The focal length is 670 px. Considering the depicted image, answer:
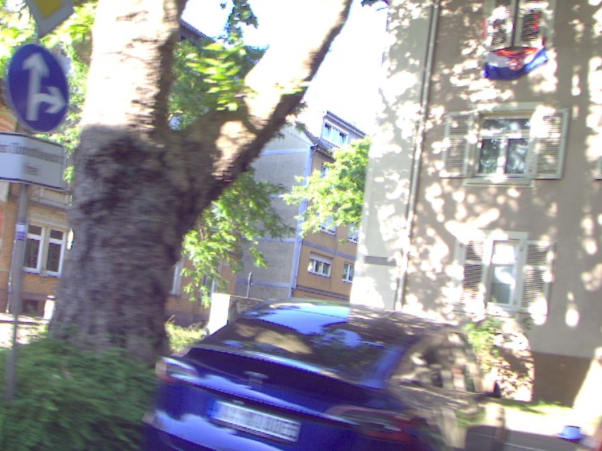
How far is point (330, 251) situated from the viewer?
4580 centimetres

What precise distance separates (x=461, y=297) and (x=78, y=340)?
12.1m

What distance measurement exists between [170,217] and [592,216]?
1192cm

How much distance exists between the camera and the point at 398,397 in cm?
366

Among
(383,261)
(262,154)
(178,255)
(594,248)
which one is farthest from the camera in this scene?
(383,261)

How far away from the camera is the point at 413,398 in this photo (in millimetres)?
3756

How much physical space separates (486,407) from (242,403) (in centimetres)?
267

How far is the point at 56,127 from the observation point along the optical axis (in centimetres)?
469

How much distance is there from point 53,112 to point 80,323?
7.00ft

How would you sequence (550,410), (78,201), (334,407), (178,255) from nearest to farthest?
(334,407)
(78,201)
(178,255)
(550,410)

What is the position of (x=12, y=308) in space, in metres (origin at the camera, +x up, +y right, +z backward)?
(-3.07, -11.40, -25.30)

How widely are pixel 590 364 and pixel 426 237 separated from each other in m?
4.50

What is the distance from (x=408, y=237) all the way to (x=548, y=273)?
127 inches

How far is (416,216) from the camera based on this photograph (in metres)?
17.3

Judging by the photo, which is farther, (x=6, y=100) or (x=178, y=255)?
(x=178, y=255)

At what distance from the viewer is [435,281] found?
16.8 meters

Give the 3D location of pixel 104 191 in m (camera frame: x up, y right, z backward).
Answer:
(0.31, -1.85, -6.22)

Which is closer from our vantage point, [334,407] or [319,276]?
[334,407]

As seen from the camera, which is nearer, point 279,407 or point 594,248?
point 279,407

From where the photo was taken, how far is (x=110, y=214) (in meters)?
6.20

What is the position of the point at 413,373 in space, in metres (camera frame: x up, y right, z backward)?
(-0.84, 0.65, -3.99)

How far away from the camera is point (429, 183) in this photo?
17327 mm

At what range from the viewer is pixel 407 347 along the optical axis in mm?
4130
